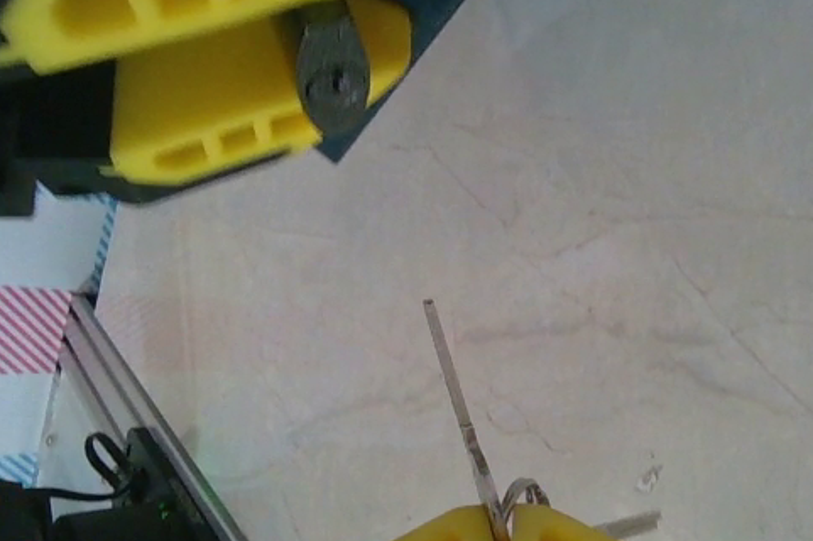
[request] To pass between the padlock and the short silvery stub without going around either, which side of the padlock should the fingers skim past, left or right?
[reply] right
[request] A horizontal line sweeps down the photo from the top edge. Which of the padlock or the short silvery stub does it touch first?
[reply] the padlock
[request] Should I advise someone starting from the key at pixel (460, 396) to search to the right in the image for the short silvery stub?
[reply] yes
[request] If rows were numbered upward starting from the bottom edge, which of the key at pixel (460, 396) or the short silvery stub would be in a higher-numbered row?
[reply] the key
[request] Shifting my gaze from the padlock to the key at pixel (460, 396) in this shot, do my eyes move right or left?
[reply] right
